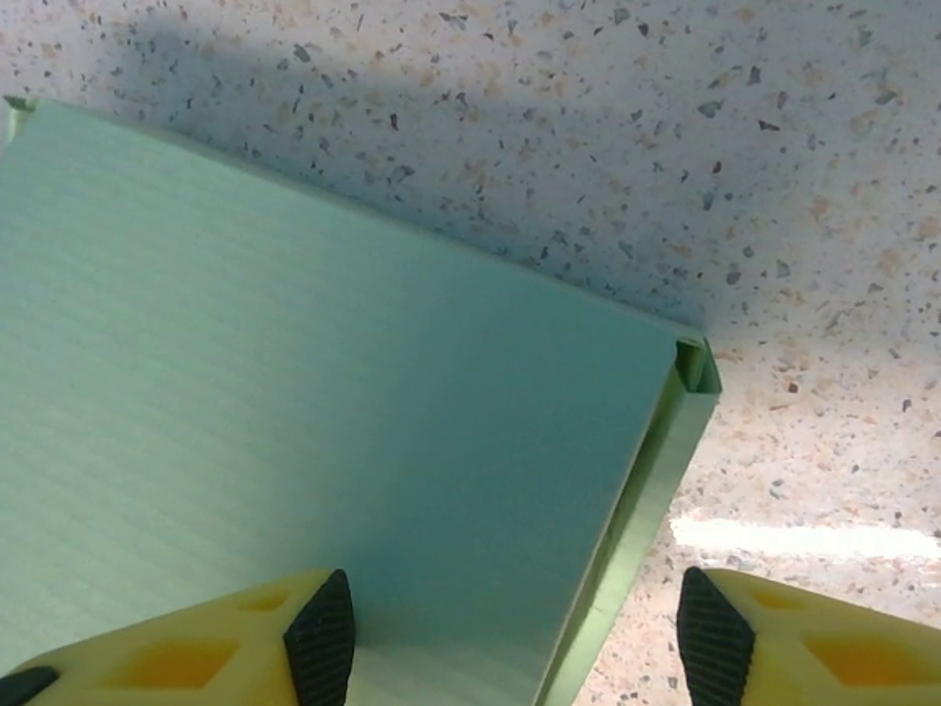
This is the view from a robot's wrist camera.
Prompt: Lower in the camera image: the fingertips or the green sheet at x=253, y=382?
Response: the fingertips

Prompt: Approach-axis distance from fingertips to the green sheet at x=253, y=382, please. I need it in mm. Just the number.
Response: 33

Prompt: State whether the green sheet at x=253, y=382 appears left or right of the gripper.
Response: left

